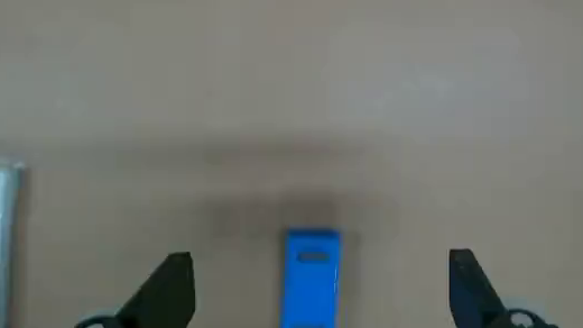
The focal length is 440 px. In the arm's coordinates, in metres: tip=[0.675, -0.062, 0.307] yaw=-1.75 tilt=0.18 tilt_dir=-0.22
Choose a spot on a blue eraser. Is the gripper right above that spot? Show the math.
Blue eraser: pixel (311, 249)
Going straight down, the gripper lands at: (340, 170)
Error right in the picture ≈ -0.029 m
Error up in the picture ≈ -0.073 m
Picture right, in the arm's axes = (cos(yaw), sin(yaw)) = (cos(-1.75), sin(-1.75)) = (-0.178, -0.984)
Picture up, in the arm's axes = (-sin(yaw), cos(yaw)) = (0.984, -0.178)
Move = error right × picture right + error up × picture up = -0.029 × (-0.178, -0.984) + (-0.073) × (0.984, -0.178) = (-0.067, 0.042) m
New position = tip + move = (0.675, -0.062) + (-0.067, 0.042) = (0.608, -0.020) m
Length of the move = √((-0.067)² + 0.042²) = 0.079 m
Lined up (within 0.02 m)? 0.079 ≥ 0.02, so no
